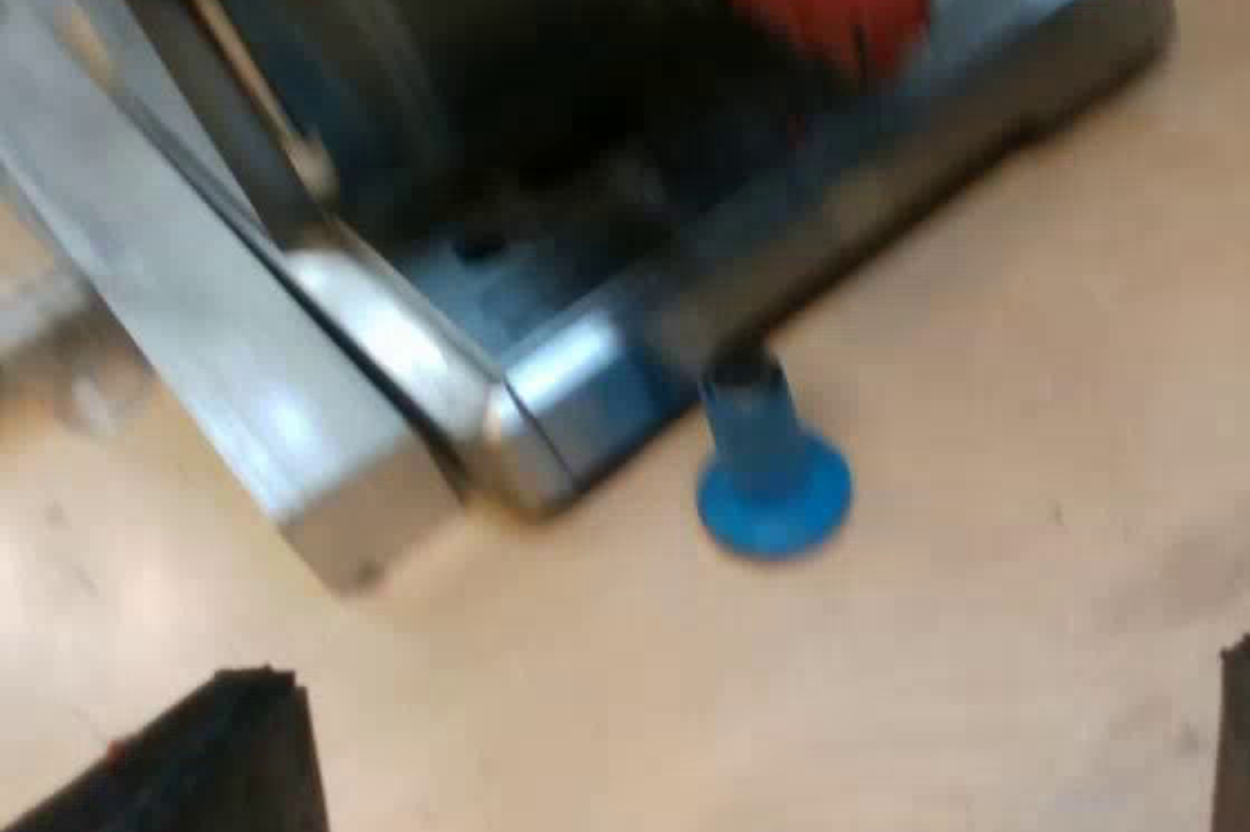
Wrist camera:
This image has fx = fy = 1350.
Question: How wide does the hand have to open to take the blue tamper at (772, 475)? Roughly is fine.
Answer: approx. 5 centimetres

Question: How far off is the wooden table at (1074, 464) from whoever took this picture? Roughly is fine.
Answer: approx. 43 centimetres

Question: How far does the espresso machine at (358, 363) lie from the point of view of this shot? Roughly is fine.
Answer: approx. 46 centimetres

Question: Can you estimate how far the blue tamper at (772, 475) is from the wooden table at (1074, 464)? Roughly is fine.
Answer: approx. 10 centimetres

